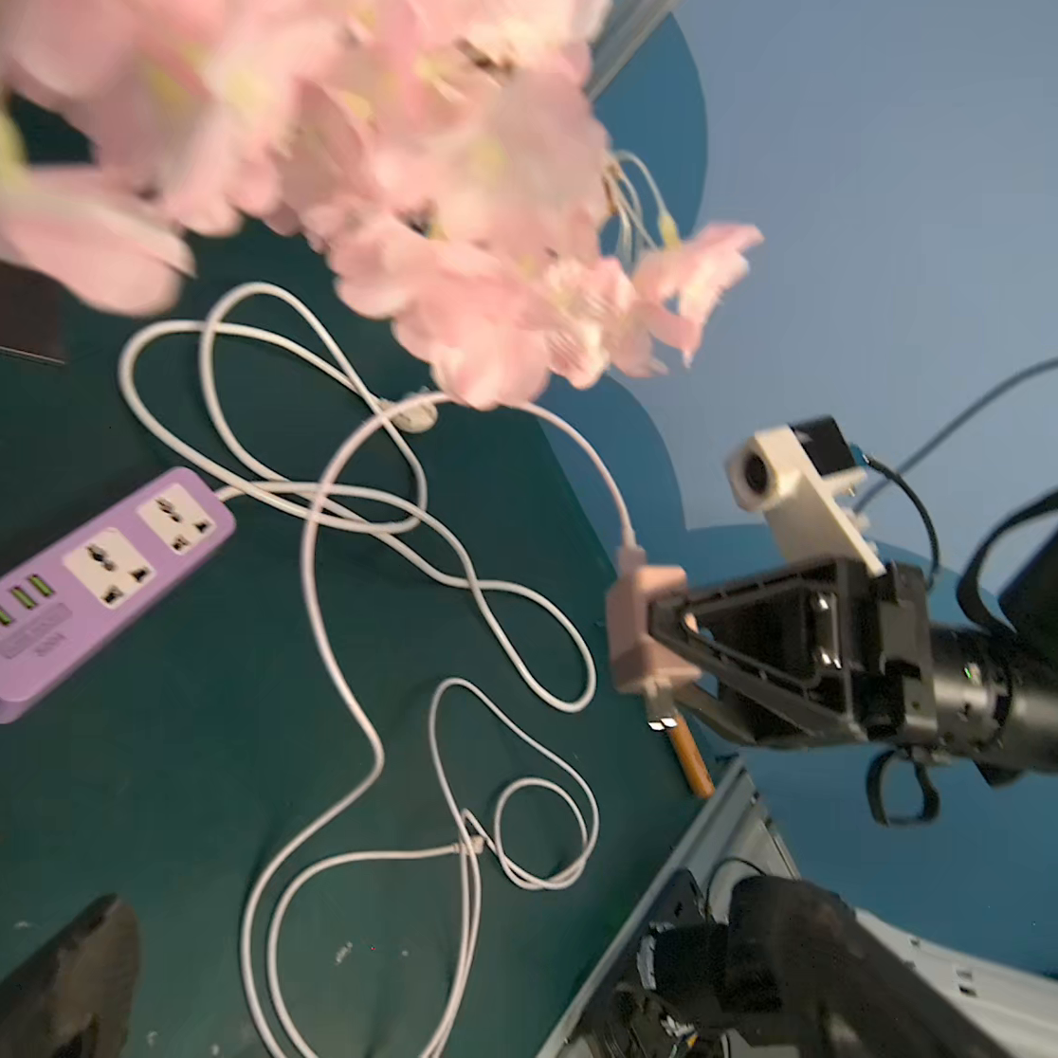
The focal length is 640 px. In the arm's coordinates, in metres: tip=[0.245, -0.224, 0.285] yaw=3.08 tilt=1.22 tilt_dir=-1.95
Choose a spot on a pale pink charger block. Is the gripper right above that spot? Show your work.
Pale pink charger block: pixel (644, 630)
Going straight down, the gripper lands at: (23, 990)
Offset right in the picture ≈ 0.146 m
Offset up in the picture ≈ 0.114 m
Picture right, in the arm's axes = (cos(yaw), sin(yaw)) = (cos(3.08), sin(3.08)) = (-0.998, 0.062)
Picture up, in the arm's axes = (-sin(yaw), cos(yaw)) = (-0.062, -0.998)
Move = offset right × picture right + offset up × picture up = 0.146 × (-0.998, 0.062) + 0.114 × (-0.062, -0.998) = (-0.153, -0.105) m
New position = tip + move = (0.245, -0.224) + (-0.153, -0.105) = (0.092, -0.329) m
Length of the move = √((-0.153)² + (-0.105)²) = 0.186 m
Lined up (within 0.02 m)? 0.186 ≥ 0.02, so no
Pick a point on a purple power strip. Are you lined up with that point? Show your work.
Purple power strip: pixel (88, 600)
Going straight down, the gripper lands at: (23, 990)
Offset right in the picture ≈ -0.030 m, ignoring height (the point only appears right of the landing spot because of the viewpoint)
Offset up in the picture ≈ 0.148 m
Picture right, in the arm's axes = (cos(yaw), sin(yaw)) = (cos(3.08), sin(3.08)) = (-0.998, 0.062)
Picture up, in the arm's axes = (-sin(yaw), cos(yaw)) = (-0.062, -0.998)
Move = offset right × picture right + offset up × picture up = -0.030 × (-0.998, 0.062) + 0.148 × (-0.062, -0.998) = (0.021, -0.150) m
New position = tip + move = (0.245, -0.224) + (0.021, -0.150) = (0.266, -0.374) m
Length of the move = √(0.021² + (-0.150)²) = 0.151 m
Lined up (within 0.02 m)? 0.151 ≥ 0.02, so no
